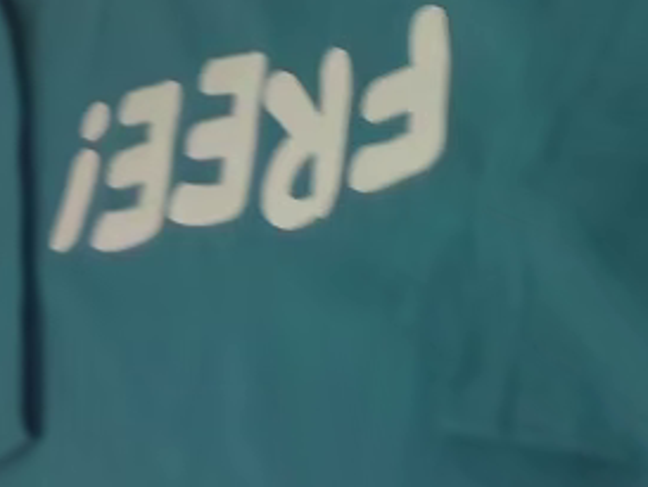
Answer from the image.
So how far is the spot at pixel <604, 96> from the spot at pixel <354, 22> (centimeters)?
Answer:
Just about 9.9 centimeters.
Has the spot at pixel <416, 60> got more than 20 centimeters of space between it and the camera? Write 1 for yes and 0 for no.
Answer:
1
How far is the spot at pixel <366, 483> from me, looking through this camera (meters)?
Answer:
It's about 0.352 meters away.
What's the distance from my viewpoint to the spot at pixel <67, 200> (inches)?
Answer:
About 19.4 inches from the camera.
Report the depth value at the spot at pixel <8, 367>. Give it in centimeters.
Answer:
48.8 centimeters, roughly.
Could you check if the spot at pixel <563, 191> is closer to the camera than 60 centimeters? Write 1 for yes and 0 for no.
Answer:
1
